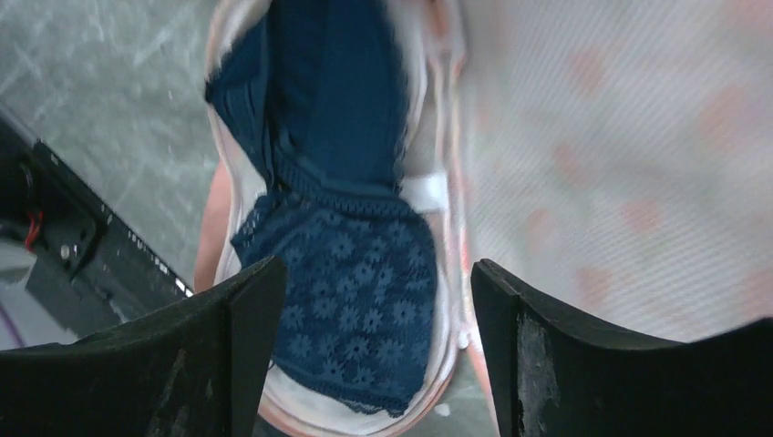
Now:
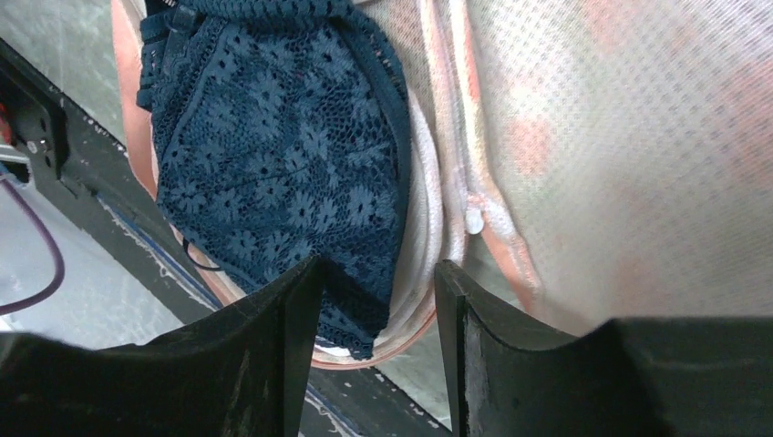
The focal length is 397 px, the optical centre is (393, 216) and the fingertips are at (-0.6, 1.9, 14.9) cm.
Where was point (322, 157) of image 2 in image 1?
[372, 285]
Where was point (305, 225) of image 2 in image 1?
[351, 328]
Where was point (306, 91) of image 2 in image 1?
[373, 248]
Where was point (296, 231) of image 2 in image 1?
[344, 333]
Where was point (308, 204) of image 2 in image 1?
[354, 315]
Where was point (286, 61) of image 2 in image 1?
[365, 231]
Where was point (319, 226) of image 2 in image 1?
[367, 327]
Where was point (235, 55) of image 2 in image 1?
[324, 224]
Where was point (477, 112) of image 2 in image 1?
[468, 276]
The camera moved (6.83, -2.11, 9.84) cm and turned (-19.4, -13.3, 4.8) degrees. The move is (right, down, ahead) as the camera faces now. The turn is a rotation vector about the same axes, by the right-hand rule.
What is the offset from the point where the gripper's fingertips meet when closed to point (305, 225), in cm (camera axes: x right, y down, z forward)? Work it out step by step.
Same point in image 1: (351, 328)
Lens distortion: small
Without the rotation = (351, 328) rotated by (19.4, 13.3, -4.8) degrees = (448, 190)
Shift in x = 448 - 305 = 143 px
Pixels from centre = 448 - 393 = 55 px
Depth = (focal length × move right - pixels from centre × move ahead) / shift = (397 × 6.83 - 55 × 9.84) / 143 = (2711.51 - 541.2) / 143 = 2170.31 / 143 = 15.2 cm
Right of the camera = (x - centre x) × depth / focal length = (305 - 393) × 15.2 / 397 = -3.4 cm
Down from the camera = (y - centre y) × depth / focal length = (225 - 216) × 15.2 / 397 = 0.3 cm
From the fingertips = (right, down, depth) - fingertips = (-3.4, 0.3, 15.2) - (-0.6, 1.9, 14.9) = (-2.8, -1.6, 0.3) cm
Between the fingers? maybe
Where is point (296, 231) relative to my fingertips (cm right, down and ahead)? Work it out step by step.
Same point in image 1: (344, 333)
Lens distortion: small
Without the rotation = (344, 333) rotated by (19.4, 13.3, -4.8) degrees = (441, 195)
Shift in x = 441 - 296 = 145 px
Pixels from centre = 441 - 393 = 48 px
Depth = (focal length × move right - pixels from centre × move ahead) / shift = (397 × 6.83 - 48 × 9.84) / 145 = (2711.51 - 472.32) / 145 = 2239.19 / 145 = 15.4 cm
Right of the camera = (x - centre x) × depth / focal length = (296 - 393) × 15.4 / 397 = -3.8 cm
Down from the camera = (y - centre y) × depth / focal length = (231 - 216) × 15.4 / 397 = 0.6 cm
From the fingertips = (right, down, depth) - fingertips = (-3.8, 0.6, 15.4) - (-0.6, 1.9, 14.9) = (-3.2, -1.3, 0.5) cm
Between the fingers? maybe
